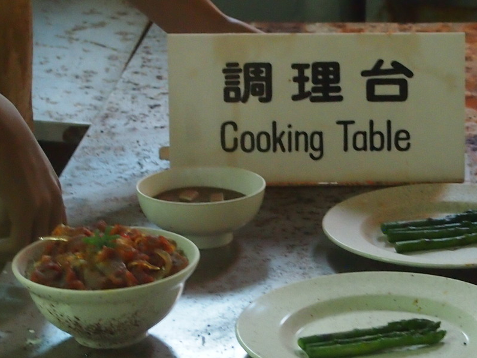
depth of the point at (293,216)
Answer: About 1.59 meters from the camera.
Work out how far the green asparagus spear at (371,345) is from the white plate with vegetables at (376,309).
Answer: Close to 0.09 meters.
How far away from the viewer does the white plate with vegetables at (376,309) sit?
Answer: It's roughly 1.36 meters from the lens.
